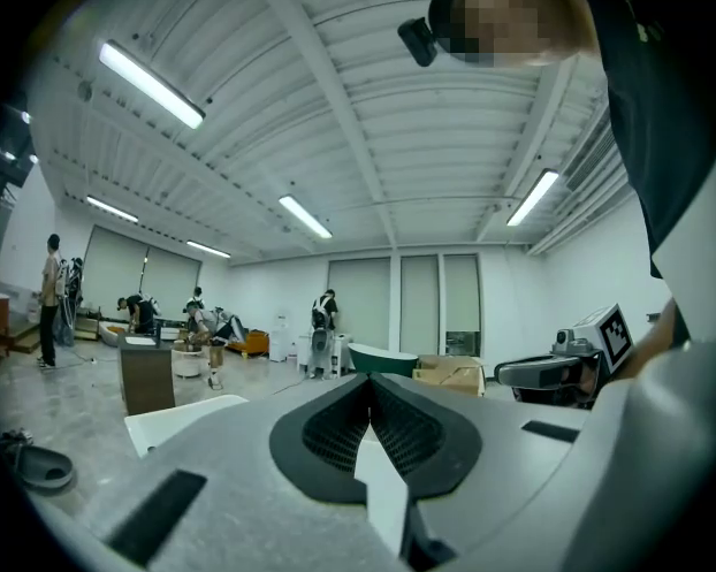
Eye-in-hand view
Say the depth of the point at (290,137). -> Approximately 139.4 cm.
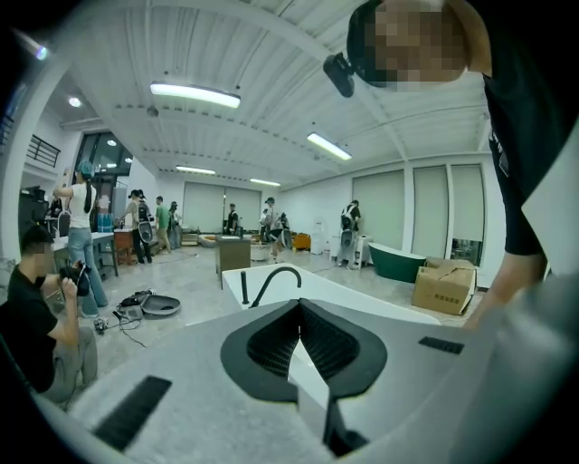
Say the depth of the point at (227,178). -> Approximately 540.9 cm.
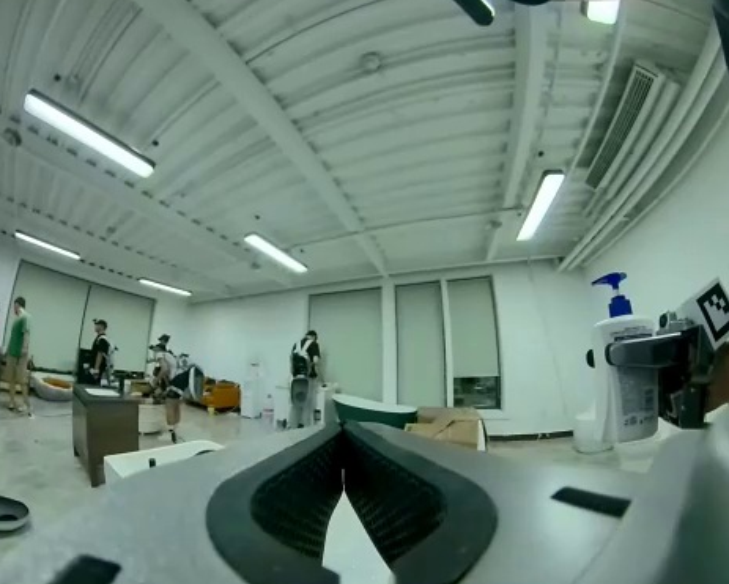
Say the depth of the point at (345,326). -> Approximately 427.2 cm.
